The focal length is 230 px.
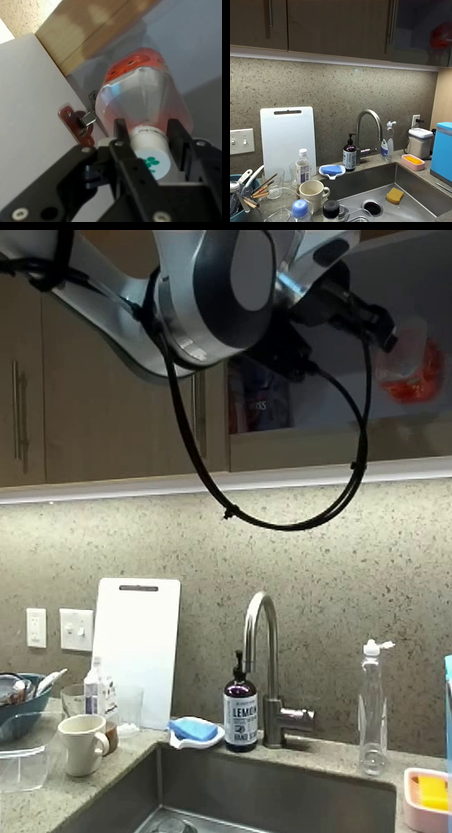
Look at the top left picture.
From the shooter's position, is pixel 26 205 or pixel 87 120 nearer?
pixel 26 205

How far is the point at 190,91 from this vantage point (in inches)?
20.28

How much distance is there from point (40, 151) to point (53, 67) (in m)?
0.108

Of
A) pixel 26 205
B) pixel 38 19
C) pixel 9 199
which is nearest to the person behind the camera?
pixel 26 205

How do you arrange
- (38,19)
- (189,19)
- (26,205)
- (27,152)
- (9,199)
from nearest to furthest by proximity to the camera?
(26,205), (9,199), (27,152), (189,19), (38,19)

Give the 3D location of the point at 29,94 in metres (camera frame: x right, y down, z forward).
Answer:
(-0.092, -0.019, 0.252)

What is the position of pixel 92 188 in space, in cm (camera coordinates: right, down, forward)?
(-1.0, 4.1, 12.0)

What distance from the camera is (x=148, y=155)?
0.156 m

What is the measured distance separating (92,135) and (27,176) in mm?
101

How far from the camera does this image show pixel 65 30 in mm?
261

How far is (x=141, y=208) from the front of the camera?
0.238 ft

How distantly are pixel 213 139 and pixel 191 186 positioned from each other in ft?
1.632

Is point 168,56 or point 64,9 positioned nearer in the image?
point 64,9

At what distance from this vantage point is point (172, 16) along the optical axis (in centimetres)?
45.3

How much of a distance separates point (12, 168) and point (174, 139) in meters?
0.153

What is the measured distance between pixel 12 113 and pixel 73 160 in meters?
0.150

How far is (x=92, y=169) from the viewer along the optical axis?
0.377 ft

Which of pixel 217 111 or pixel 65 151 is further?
pixel 217 111

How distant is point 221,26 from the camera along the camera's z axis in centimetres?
43.3

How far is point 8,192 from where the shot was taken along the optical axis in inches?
7.99

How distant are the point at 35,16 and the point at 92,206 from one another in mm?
519

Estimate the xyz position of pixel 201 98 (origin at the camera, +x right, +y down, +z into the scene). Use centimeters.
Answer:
(20.4, -2.8, 51.2)

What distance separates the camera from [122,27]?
9.17 inches
